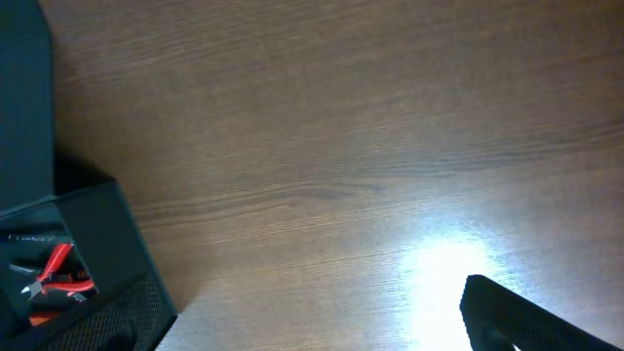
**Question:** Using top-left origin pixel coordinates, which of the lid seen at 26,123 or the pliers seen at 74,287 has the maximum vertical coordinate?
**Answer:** the pliers

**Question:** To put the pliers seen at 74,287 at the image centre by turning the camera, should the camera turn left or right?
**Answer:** left

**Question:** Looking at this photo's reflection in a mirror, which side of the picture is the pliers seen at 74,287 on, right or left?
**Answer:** right

